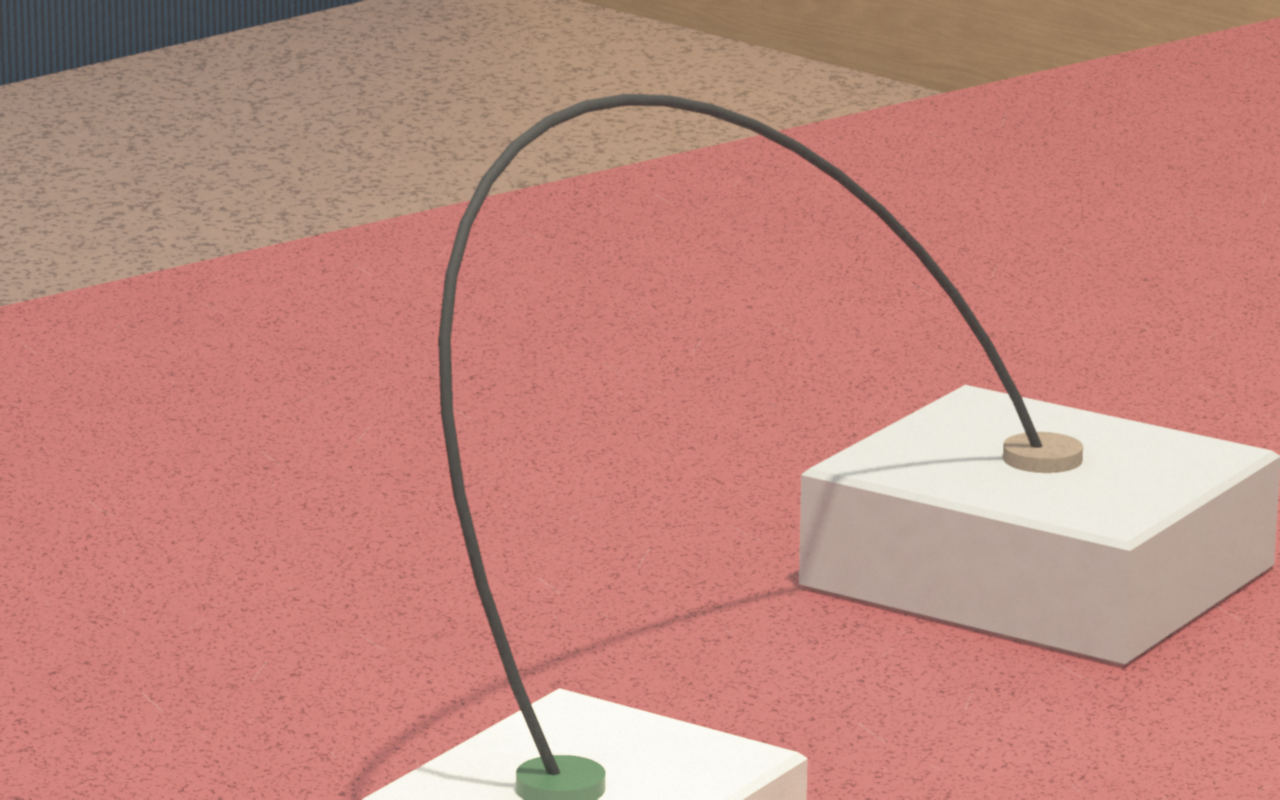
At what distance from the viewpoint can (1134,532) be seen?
1.432 meters

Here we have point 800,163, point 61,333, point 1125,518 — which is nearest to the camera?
point 1125,518

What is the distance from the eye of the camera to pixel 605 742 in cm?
131.4

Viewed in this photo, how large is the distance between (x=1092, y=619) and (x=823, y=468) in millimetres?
105

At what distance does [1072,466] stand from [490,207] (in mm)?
469

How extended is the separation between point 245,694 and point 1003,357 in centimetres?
41.4

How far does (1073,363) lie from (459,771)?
485 millimetres

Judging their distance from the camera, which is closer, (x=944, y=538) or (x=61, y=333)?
(x=944, y=538)

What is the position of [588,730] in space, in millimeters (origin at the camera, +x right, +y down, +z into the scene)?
(-15, 94, 1322)

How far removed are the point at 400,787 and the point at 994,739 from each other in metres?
0.199

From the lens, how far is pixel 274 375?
1695 mm

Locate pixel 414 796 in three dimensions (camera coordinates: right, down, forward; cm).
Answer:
(-6.2, 10.9, 127.8)

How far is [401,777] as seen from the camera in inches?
53.32

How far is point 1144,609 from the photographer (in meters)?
1.440

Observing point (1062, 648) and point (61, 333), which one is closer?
point (1062, 648)

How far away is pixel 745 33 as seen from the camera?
4.891 m

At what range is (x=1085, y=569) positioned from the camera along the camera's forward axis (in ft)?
4.704

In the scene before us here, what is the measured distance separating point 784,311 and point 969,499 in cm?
32.2

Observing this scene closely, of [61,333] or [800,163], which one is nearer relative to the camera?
[61,333]

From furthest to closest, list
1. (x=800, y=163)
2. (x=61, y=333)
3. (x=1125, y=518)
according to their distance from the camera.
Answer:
(x=800, y=163) → (x=61, y=333) → (x=1125, y=518)

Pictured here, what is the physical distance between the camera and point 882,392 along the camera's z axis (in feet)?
5.519

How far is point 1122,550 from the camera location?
1.424 metres

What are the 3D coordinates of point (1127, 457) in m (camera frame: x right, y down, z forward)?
(0.157, 0.019, 1.497)
